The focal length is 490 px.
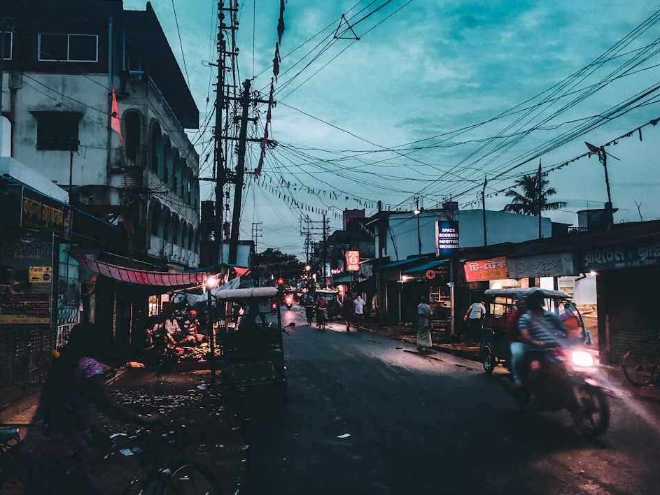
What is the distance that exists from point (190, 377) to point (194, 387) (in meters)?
1.73

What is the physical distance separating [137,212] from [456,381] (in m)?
16.8

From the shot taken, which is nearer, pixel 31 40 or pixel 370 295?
pixel 31 40

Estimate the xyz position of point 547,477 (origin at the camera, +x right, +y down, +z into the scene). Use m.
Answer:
(2.46, 2.60, 5.47)

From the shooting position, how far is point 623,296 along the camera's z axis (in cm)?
1426

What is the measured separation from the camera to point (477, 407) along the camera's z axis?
29.4 feet

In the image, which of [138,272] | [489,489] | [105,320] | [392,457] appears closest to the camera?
[489,489]

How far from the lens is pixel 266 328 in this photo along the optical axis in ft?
36.3

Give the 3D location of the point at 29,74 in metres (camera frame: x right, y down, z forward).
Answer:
(-13.40, -7.73, 22.06)

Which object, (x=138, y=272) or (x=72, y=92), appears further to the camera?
(x=72, y=92)

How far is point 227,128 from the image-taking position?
975 inches

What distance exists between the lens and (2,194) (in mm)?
9093

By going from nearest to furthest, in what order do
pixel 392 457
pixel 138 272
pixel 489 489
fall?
pixel 489 489
pixel 392 457
pixel 138 272

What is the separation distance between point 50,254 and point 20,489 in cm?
513

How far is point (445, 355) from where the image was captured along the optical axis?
56.9 feet

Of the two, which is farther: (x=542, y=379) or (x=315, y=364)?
(x=315, y=364)

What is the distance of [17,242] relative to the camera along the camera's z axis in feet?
31.2

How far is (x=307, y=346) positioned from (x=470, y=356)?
669 centimetres

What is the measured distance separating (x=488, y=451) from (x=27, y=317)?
27.7 feet

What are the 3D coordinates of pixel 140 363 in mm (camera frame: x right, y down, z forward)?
(-5972, 3676, 15442)

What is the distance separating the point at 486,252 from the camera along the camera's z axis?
23.2 meters

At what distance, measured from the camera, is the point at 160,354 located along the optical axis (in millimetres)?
15920

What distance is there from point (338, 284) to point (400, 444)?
175 feet
